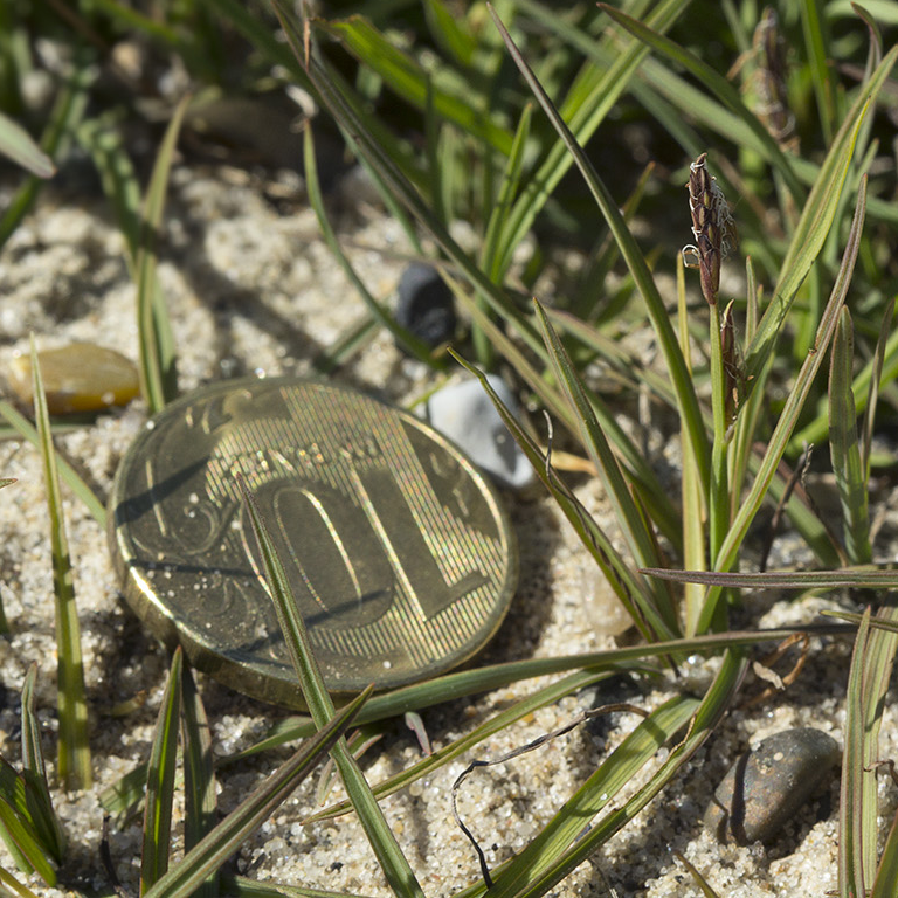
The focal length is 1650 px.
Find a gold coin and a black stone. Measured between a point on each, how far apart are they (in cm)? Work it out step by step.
Gold coin: at (327, 526), depth ≈ 9.0 cm
Black stone: at (772, 786), depth ≈ 8.1 cm
Gap across the image ≈ 2.6 cm
Depth gap = 9.0 − 8.1 = 0.9 cm
Distance = √(gap across the image² + depth gap²) = √(2.6² + 0.9²) = 2.8 cm
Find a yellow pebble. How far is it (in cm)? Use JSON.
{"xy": [78, 378], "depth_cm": 9.8}
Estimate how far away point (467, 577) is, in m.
0.090
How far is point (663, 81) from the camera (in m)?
0.098
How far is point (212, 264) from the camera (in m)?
0.110
